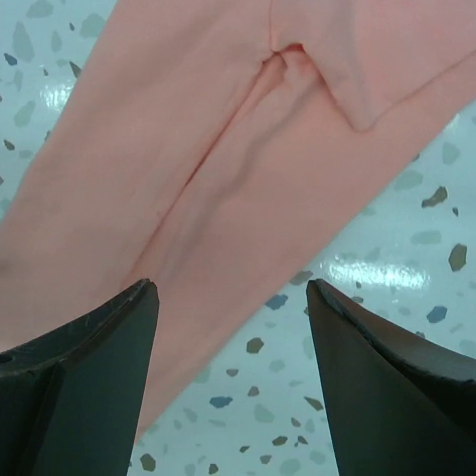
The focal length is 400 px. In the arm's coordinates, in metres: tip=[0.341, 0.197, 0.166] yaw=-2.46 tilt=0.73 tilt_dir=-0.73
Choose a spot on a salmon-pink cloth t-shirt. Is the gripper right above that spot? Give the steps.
Salmon-pink cloth t-shirt: pixel (231, 124)
Spot straight below the gripper: (260, 234)
Error right in the image ~ -0.021 m
Error up in the image ~ 0.079 m
Image right, in the arm's axes = (cos(yaw), sin(yaw)) = (cos(-2.46), sin(-2.46)) = (-0.777, -0.630)
Image up, in the arm's axes = (-sin(yaw), cos(yaw)) = (0.630, -0.777)
Move = error right * image right + error up * image up = -0.021 * (-0.777, -0.630) + 0.079 * (0.630, -0.777) = (0.066, -0.048) m
Target = tip + move = (0.341, 0.197) + (0.066, -0.048) = (0.407, 0.149) m
Distance to move = sqrt(0.066**2 + (-0.048)**2) = 0.082 m
Lined up (within 0.02 m)? 0.082 >= 0.02, so no
